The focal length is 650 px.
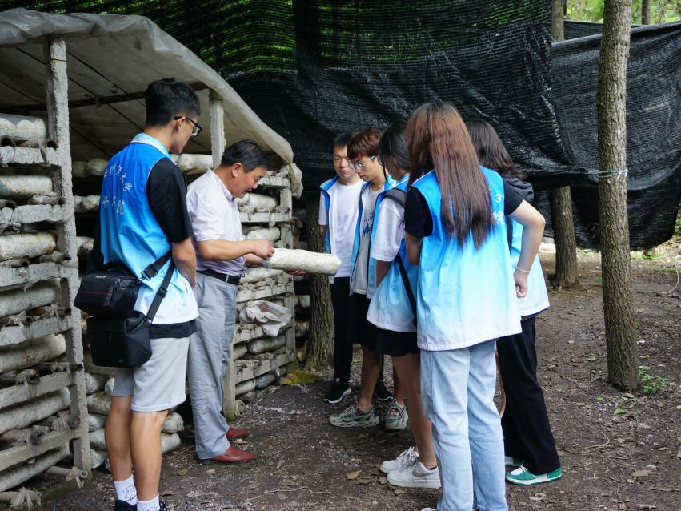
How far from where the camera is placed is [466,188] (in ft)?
9.57

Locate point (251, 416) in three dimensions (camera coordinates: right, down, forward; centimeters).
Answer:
(-70, 127, 515)

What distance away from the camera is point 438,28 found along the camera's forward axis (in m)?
5.42

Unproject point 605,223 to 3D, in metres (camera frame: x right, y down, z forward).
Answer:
(2.07, -0.25, 5.03)

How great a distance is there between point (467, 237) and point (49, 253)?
2.39 meters

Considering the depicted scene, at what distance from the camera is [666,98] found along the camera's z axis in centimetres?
615

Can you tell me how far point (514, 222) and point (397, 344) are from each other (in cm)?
94

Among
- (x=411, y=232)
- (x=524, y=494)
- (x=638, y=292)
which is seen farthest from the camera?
(x=638, y=292)

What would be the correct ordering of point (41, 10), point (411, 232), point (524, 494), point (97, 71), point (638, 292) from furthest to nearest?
point (638, 292) > point (41, 10) > point (97, 71) > point (524, 494) > point (411, 232)

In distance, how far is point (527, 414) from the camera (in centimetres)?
365

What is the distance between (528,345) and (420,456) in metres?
0.89

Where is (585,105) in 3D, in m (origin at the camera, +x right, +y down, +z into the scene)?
(2.30, -1.41, 6.05)

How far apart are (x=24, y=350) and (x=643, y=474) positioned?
12.0ft

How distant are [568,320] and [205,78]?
15.9 feet

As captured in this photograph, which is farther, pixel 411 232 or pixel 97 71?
pixel 97 71

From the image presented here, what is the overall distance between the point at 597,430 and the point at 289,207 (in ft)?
10.3

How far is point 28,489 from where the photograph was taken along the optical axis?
141 inches

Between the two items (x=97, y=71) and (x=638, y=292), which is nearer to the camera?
(x=97, y=71)

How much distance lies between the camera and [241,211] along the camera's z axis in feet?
17.2

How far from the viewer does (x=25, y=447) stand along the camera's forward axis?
3.52 m

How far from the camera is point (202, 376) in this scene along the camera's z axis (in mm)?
4230

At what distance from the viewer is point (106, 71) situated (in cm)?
470

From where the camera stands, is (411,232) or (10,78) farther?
(10,78)
